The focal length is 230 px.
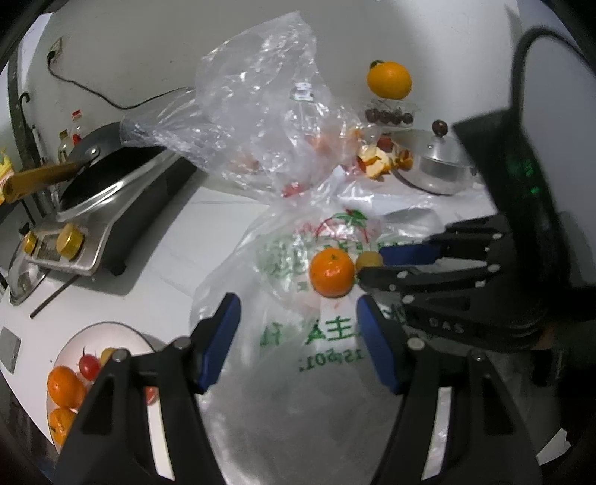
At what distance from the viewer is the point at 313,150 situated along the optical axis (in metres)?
0.28

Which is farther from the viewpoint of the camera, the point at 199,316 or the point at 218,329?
the point at 199,316

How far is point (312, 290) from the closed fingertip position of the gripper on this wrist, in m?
0.07

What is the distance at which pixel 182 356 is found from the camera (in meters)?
0.07

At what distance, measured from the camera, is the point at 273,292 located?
201mm

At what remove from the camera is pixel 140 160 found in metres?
0.28

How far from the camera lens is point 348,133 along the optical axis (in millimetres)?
299

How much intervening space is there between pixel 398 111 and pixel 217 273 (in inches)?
19.26

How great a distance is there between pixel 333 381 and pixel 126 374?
0.13 m

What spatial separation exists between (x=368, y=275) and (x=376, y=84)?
16.37 inches

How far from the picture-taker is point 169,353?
6.7 centimetres

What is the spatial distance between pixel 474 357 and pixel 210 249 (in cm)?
26.4

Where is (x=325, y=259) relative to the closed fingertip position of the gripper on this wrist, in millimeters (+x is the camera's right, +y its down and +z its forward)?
(24, -19, 56)

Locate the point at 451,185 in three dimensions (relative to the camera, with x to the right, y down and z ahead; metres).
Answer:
(0.236, -0.085, 0.282)

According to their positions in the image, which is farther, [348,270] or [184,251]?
[184,251]

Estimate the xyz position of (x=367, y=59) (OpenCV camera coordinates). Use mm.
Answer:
(176, -449, 412)

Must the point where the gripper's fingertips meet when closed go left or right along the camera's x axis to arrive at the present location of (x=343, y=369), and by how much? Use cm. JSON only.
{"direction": "right", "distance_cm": 3.4}

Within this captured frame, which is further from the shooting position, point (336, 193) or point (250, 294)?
point (336, 193)

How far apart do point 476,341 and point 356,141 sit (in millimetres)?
378

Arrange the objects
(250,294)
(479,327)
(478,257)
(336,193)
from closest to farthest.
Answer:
(479,327) < (478,257) < (250,294) < (336,193)

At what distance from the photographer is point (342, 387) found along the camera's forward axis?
13.5 cm

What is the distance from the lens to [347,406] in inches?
4.87

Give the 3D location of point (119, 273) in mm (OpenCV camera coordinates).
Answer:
(-234, 43, 234)

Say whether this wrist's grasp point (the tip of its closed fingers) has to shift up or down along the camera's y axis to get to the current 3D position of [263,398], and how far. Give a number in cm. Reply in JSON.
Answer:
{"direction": "down", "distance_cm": 7.3}

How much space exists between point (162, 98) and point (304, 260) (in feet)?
1.66

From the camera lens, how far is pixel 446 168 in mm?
267

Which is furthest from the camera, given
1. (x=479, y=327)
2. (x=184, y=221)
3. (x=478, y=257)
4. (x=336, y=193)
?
(x=184, y=221)
